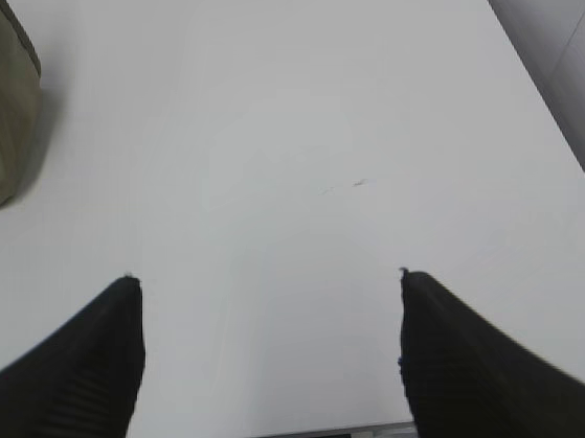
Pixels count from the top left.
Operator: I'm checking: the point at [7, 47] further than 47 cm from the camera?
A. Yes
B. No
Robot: B. No
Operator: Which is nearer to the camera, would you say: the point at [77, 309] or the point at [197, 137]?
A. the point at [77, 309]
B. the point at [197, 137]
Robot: A. the point at [77, 309]
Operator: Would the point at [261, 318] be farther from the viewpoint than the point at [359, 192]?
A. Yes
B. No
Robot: B. No
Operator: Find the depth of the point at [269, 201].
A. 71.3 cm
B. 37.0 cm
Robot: B. 37.0 cm
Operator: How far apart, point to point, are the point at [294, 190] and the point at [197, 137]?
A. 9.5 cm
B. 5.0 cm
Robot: A. 9.5 cm
